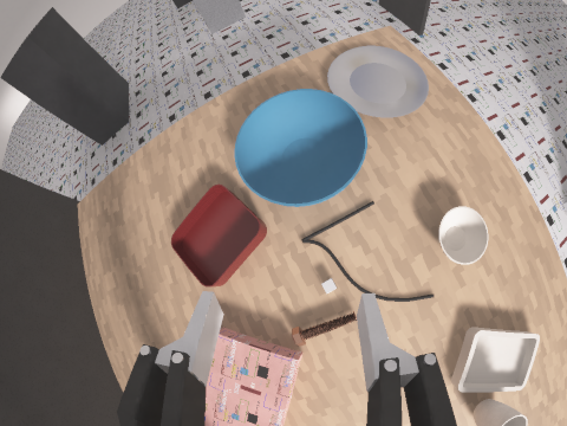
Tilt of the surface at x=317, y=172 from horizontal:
2°
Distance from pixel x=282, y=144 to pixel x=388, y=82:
9.2 inches
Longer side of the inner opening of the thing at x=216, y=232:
5.1 inches
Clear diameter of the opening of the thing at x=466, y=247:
3.1 inches
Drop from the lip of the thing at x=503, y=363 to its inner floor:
0.8 inches
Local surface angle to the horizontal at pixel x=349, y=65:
19°
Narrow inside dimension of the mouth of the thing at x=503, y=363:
3.3 inches
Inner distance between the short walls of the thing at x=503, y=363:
5.1 inches
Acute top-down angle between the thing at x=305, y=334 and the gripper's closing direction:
21°
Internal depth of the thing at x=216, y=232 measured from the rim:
1.2 inches
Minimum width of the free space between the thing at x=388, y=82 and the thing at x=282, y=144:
1.4 inches
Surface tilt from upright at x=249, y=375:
90°
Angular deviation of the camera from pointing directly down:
19°
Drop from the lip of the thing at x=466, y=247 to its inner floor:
1.3 inches
